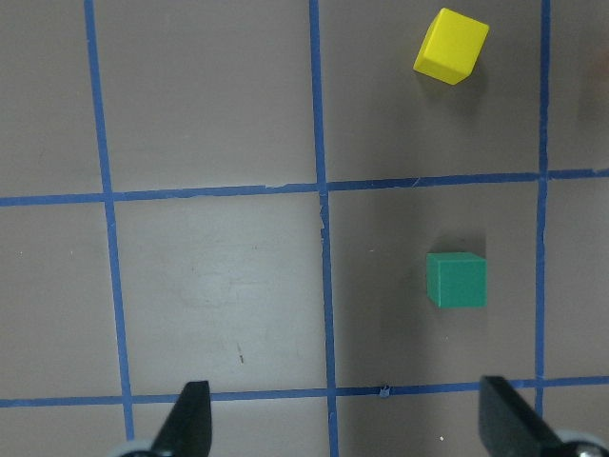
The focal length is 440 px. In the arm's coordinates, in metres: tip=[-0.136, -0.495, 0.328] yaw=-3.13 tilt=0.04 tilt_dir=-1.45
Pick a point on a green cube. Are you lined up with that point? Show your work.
Green cube: at (455, 273)
Where the gripper would land: (322, 260)
Gap right in the picture ≈ 0.133 m
Gap up in the picture ≈ -0.010 m
Picture right, in the arm's axes = (cos(yaw), sin(yaw)) = (cos(-3.13), sin(-3.13)) = (-1.000, -0.012)
Picture up, in the arm's axes = (-sin(yaw), cos(yaw)) = (0.012, -1.000)
Move = gap right · picture right + gap up · picture up = 0.133 · (-1.000, -0.012) + (-0.010) · (0.012, -1.000) = (-0.133, 0.008) m
Target = tip + move = (-0.136, -0.495) + (-0.133, 0.008) = (-0.269, -0.487) m
Distance to move = √((-0.133)² + 0.008²) = 0.133 m
Lined up (within 0.02 m)? 0.133 ≥ 0.02, so no
